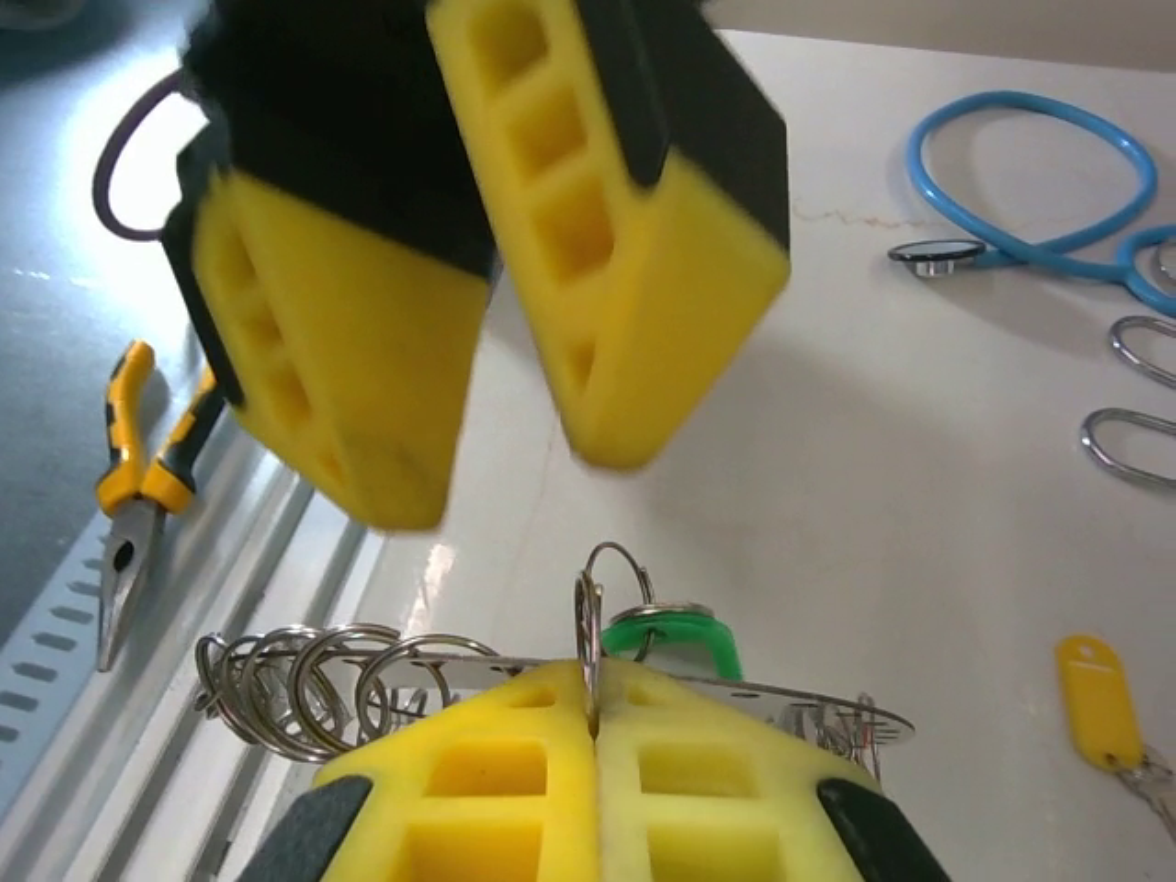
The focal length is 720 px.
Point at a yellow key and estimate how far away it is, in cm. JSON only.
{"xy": [1105, 730], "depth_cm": 24.6}
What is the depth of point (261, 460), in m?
0.320
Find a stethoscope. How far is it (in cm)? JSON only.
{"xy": [995, 247], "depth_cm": 37.6}
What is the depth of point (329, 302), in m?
0.120
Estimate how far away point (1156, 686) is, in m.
0.260
